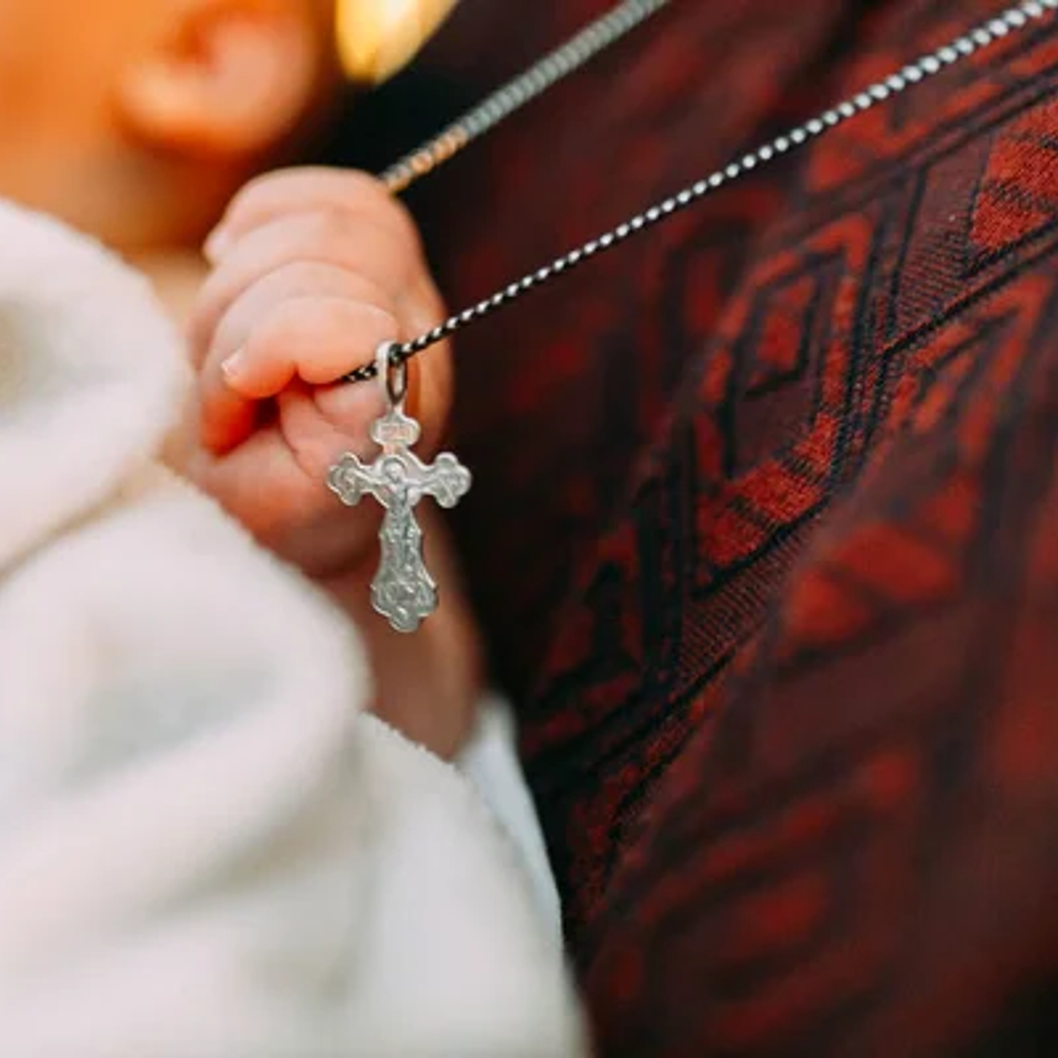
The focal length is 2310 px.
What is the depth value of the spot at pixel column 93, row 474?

28.2 centimetres.

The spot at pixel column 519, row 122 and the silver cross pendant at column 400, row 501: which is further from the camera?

The spot at pixel column 519, row 122.

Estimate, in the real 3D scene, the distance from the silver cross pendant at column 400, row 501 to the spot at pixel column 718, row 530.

4.4 centimetres.

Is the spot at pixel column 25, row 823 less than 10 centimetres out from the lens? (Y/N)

N.

